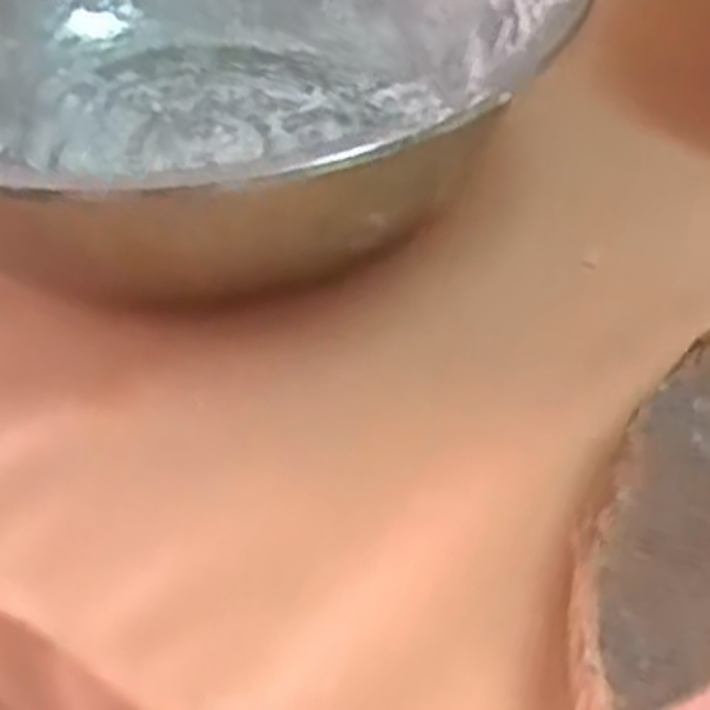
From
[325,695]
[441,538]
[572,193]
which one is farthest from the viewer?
[572,193]

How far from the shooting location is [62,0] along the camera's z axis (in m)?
0.660

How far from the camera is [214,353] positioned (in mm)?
501

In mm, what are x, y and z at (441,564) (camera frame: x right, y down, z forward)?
(28, 69, 412)

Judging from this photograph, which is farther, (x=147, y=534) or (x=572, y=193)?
(x=572, y=193)

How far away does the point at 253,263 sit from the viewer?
477 mm

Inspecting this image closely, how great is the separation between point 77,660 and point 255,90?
33.9 centimetres

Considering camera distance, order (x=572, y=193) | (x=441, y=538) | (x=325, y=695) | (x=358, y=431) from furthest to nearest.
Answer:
(x=572, y=193) > (x=358, y=431) > (x=441, y=538) > (x=325, y=695)

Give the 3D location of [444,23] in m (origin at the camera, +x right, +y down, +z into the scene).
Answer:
(0.046, -0.170, 0.638)

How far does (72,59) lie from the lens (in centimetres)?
65.6

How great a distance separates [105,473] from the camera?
46.0 centimetres

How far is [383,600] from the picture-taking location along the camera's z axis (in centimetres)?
40.5

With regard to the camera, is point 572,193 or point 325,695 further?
point 572,193

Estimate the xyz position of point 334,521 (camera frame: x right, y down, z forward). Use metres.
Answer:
(-0.007, 0.058, 0.434)

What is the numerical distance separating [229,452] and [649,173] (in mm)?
225

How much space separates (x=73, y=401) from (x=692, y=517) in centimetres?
24.1

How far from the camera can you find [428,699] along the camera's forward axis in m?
0.378

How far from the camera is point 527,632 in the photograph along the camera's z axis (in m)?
0.390

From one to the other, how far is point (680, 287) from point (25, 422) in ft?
0.870

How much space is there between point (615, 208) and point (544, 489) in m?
0.159

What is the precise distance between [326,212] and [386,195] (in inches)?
1.08

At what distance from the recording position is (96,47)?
661mm

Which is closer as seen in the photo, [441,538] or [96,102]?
[441,538]
